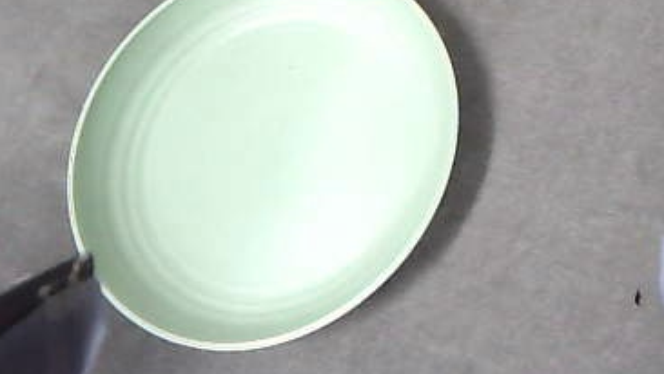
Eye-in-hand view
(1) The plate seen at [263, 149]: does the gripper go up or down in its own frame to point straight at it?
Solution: down
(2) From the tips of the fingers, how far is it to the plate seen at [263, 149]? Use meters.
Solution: 0.276 meters
